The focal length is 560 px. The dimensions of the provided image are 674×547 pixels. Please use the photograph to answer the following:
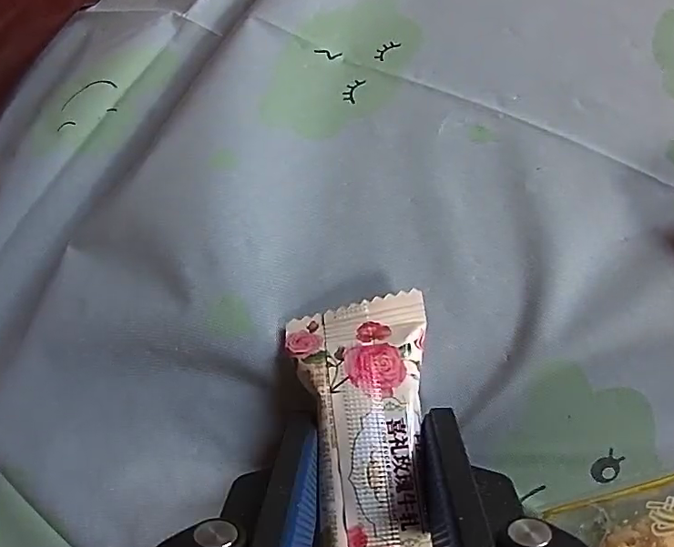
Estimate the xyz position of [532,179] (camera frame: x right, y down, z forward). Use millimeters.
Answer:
(54, -26, 147)

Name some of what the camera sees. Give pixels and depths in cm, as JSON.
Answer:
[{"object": "cloud-print tablecloth", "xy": [475, 81], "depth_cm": 16.7}, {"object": "rose-print candy bar", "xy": [375, 463], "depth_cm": 10.9}]

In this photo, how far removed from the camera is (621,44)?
167 mm

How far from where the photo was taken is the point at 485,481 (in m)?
0.094

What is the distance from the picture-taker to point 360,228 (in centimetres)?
14.8

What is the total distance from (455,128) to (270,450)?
0.341ft

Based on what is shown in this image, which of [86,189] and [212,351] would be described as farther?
[86,189]

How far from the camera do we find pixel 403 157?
0.157m

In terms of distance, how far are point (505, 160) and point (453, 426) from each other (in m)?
0.080

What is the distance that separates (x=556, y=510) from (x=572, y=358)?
3.6 centimetres

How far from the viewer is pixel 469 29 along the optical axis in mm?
179

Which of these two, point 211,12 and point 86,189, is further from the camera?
point 211,12

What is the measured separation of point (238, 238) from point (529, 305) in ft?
0.259

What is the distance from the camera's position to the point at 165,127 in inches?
7.05

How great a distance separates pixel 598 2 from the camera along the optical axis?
179 mm

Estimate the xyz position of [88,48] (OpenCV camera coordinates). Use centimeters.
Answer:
(-11.2, -10.0, 21.9)

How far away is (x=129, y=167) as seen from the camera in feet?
0.580

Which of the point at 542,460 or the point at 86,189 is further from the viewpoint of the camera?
the point at 86,189
